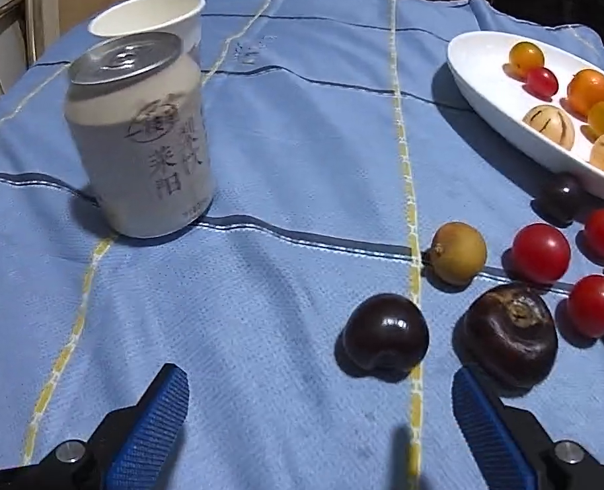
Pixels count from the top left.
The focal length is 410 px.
Does the white paper cup at x=151, y=19 lie farther from the camera than the dark round fruit at x=385, y=336? True or false?

true

Quick one: the spot at pixel x=490, y=435 nearer the lens than the spot at pixel x=180, y=61? True or false?

true

what is distance between the pale drink can at x=141, y=135 and the white paper cup at x=151, y=19
(Unit: centimetres) A rough figure will do.

12

Tell me the distance between the camera and the pale drink can at x=141, y=135. (Unit: centimetres) A rough figure will do.

15

I'd like to know the distance between the spot at pixel x=490, y=435 and the dark round fruit at x=385, y=336. (Unit: centimetres) A rough figure will do.

7

is the camera less than 50 centimeters away from the spot at pixel x=580, y=86
True or false?

true

Looking at this photo, what's the depth of the spot at pixel x=66, y=360? (Unit: centimetres) A rough figure will do.

15

what depth is the spot at pixel x=420, y=488 at
(Unit: centimetres) A rough figure will do.

13

